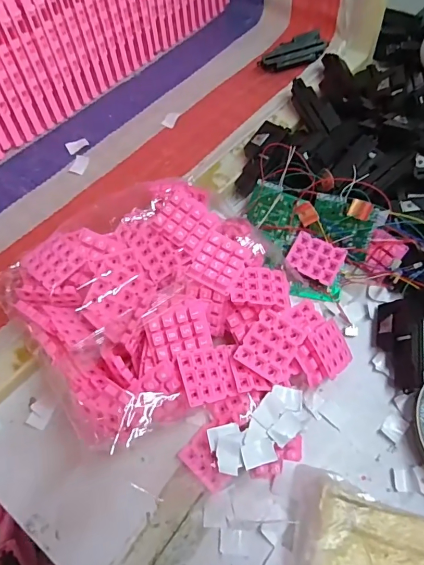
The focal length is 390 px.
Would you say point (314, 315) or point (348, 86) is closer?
point (314, 315)

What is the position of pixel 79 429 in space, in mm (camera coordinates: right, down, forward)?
(-112, 125, 335)

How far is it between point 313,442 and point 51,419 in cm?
26.5

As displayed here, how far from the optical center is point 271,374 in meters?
0.384

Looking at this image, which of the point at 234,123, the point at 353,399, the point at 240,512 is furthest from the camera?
the point at 234,123

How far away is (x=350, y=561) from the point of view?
0.326 m

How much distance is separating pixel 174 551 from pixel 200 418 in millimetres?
115

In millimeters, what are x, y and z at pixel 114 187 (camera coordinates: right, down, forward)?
(-130, -127, 525)

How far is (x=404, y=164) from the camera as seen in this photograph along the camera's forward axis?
0.474m

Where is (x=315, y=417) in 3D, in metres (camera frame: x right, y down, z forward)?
(0.106, 0.138, 0.404)

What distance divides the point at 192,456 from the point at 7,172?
1.485 feet

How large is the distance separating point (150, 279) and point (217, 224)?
89 mm

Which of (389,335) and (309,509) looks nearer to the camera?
(309,509)

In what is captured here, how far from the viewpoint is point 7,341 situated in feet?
1.361

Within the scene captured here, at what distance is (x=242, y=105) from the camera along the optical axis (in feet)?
1.874

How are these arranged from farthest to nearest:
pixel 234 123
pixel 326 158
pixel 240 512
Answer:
pixel 234 123
pixel 326 158
pixel 240 512

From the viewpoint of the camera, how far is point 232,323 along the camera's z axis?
39.9 centimetres

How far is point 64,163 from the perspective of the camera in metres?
0.550

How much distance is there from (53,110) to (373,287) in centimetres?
50.6

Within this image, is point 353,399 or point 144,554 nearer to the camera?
point 144,554

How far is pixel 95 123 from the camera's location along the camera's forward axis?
58.9 centimetres

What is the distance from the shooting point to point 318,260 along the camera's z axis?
0.459m

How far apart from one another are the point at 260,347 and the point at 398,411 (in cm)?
16.1
